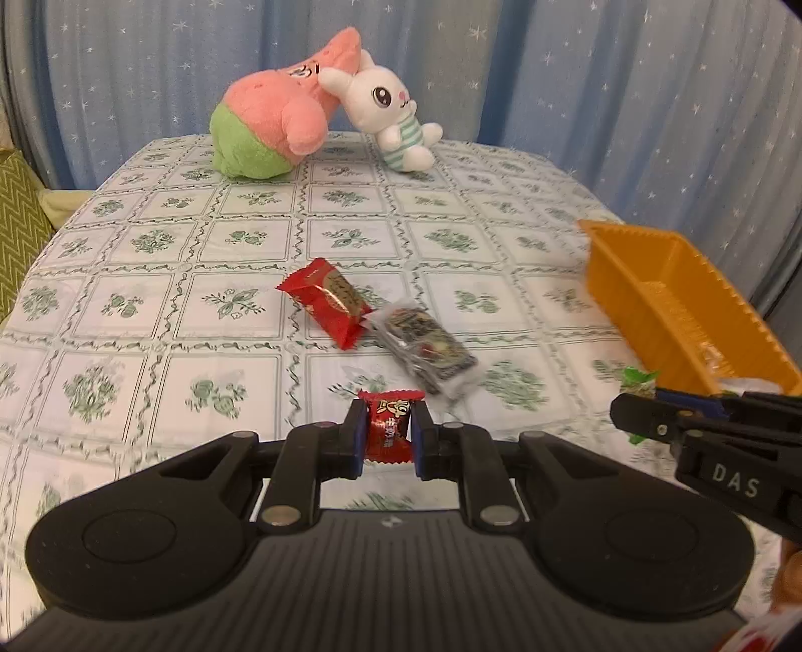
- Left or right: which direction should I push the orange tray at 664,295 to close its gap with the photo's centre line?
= left
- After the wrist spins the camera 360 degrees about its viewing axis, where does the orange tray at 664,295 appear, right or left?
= right
